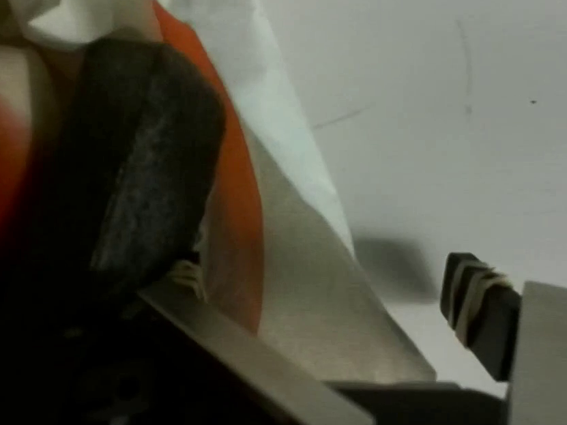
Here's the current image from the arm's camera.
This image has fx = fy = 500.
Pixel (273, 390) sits 83 mm from the camera.
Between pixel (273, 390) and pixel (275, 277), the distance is 93 mm.
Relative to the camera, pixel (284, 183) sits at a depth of 174 mm.
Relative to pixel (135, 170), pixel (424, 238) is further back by 64 mm.
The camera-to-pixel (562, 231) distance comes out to 176 mm.
